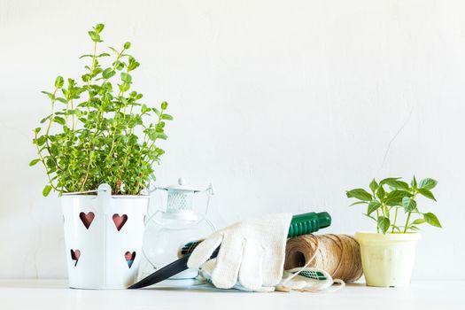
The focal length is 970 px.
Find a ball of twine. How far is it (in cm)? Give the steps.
Location: (326, 255)
Edge pixels: (286, 247), (360, 261)
Size in pixels = sqrt((360 - 286)^2 + (261 - 247)^2) = 75 px
Actual size ≈ 11.2 cm
Distance = focal length * actual size / size in pixels = 970 * 11.2 / 75 = 144.9 cm
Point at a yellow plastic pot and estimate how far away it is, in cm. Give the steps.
Location: (387, 258)
Edge pixels: (355, 238), (413, 267)
Size in pixels = sqrt((413 - 355)^2 + (267 - 238)^2) = 65 px
Actual size ≈ 9.4 cm
Distance = focal length * actual size / size in pixels = 970 * 9.4 / 65 = 140.3 cm
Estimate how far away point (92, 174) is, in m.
1.37
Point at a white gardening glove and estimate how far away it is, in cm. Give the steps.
Location: (246, 252)
Edge pixels: (189, 267), (286, 237)
Size in pixels = sqrt((286 - 189)^2 + (267 - 237)^2) = 102 px
Actual size ≈ 14.0 cm
Distance = focal length * actual size / size in pixels = 970 * 14.0 / 102 = 133.1 cm
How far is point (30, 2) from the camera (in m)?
1.61
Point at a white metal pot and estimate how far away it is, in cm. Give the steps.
Location: (103, 238)
Edge pixels: (100, 288), (106, 184)
Size in pixels = sqrt((106 - 100)^2 + (288 - 184)^2) = 104 px
Actual size ≈ 14.5 cm
Distance = focal length * actual size / size in pixels = 970 * 14.5 / 104 = 135.2 cm
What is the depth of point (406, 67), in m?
1.62
